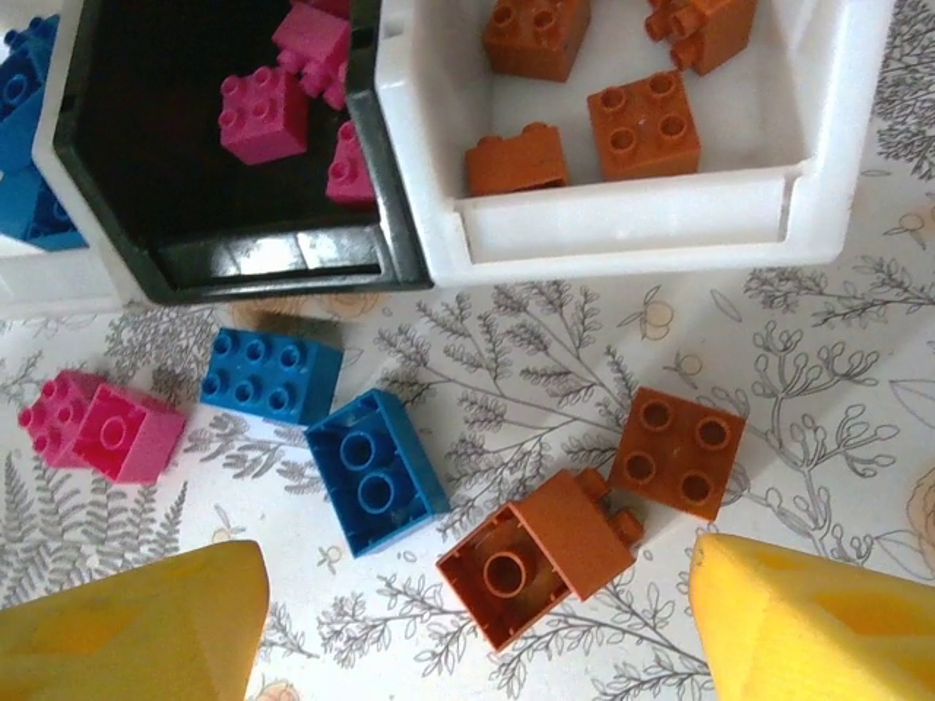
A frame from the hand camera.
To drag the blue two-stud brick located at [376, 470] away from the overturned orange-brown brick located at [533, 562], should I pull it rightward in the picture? no
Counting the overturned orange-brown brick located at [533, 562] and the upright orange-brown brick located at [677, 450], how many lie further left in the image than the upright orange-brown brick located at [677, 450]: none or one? one
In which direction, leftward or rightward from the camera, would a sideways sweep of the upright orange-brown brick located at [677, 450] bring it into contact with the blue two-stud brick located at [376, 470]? leftward
